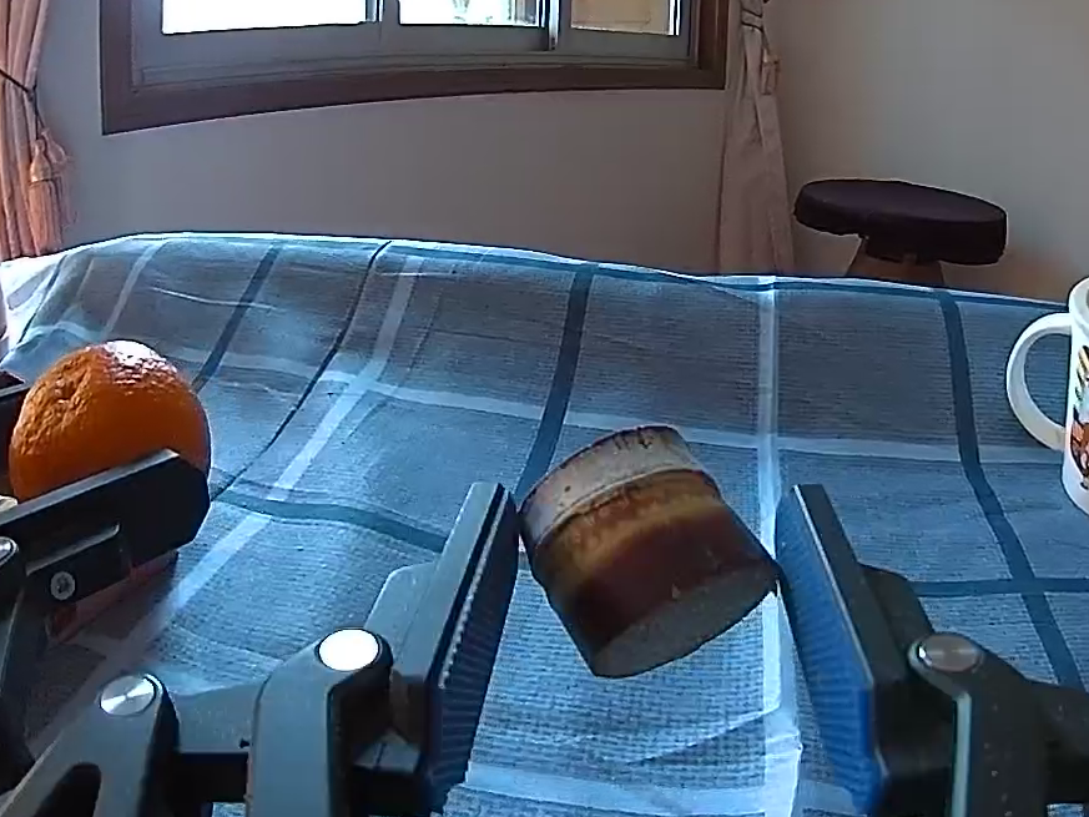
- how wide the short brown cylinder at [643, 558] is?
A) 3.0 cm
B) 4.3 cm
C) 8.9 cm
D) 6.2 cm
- A) 3.0 cm
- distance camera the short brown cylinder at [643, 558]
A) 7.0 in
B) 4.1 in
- B) 4.1 in
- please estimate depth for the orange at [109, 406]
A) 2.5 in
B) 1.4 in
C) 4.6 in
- C) 4.6 in
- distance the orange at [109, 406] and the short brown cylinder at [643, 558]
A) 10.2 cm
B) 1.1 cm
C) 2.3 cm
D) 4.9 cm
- A) 10.2 cm
